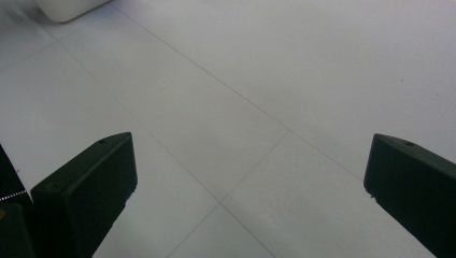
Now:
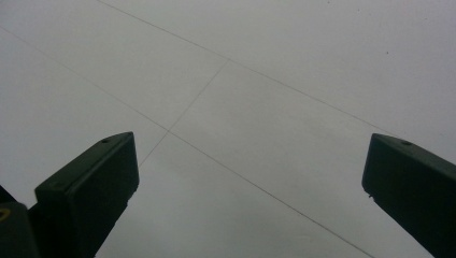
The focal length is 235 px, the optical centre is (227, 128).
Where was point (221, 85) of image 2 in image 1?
[278, 158]
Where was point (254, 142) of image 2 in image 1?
[310, 234]
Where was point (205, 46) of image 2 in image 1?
[266, 110]
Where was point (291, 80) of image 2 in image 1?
[356, 166]
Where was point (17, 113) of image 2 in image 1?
[73, 150]
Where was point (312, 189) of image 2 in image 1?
out of view
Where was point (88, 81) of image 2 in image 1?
[144, 127]
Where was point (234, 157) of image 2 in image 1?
[287, 249]
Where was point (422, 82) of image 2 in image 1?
out of view
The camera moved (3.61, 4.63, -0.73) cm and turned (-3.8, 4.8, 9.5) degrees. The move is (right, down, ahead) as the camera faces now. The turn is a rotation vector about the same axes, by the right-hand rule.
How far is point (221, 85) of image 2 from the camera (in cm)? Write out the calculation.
Match in image 1: (278, 158)
Lens distortion: small
Corrected for the turn = (278, 158) rotated by (3.8, -4.8, -9.5) degrees = (260, 135)
Parallax in y = 135 − 85 = 50 px
Pixels from centre = 135 − 128 = 7 px
Depth = (focal length × move down − pixels from centre × move ahead) ÷ parallax = (235 × 4.63 − 7 × (-0.73)) ÷ 50 = (1088.05 − (-5.11)) ÷ 50 = 1093.16 ÷ 50 = 21.9 cm
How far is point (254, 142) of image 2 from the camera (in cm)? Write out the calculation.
Match in image 1: (310, 234)
Lens distortion: small
Corrected for the turn = (310, 234) rotated by (3.8, -4.8, -9.5) degrees = (301, 201)
Parallax in y = 201 − 142 = 59 px
Pixels from centre = 201 − 128 = 73 px
Depth = (focal length × move down − pixels from centre × move ahead) ÷ parallax = (235 × 4.63 − 73 × (-0.73)) ÷ 59 = (1088.05 − (-53.29)) ÷ 59 = 1141.34 ÷ 59 = 19.3 cm
